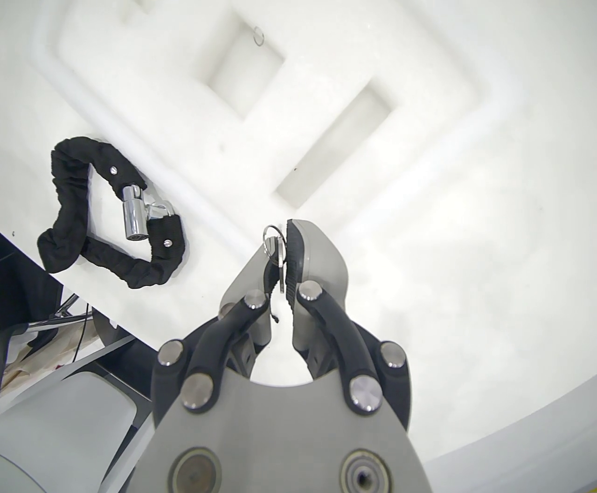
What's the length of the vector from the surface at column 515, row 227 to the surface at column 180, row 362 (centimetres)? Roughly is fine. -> approximately 26 cm
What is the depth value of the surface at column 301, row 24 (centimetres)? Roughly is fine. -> approximately 13 cm
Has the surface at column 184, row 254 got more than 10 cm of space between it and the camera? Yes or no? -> yes
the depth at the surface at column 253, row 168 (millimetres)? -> approximately 170 mm
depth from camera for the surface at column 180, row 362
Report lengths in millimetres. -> approximately 69 mm
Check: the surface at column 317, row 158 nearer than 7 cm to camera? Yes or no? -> no
